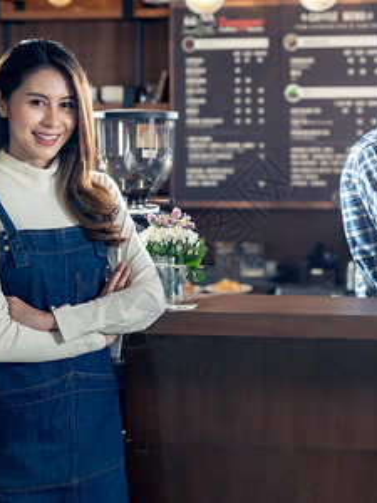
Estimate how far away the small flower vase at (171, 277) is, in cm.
210.4
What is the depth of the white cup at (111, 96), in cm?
458.6
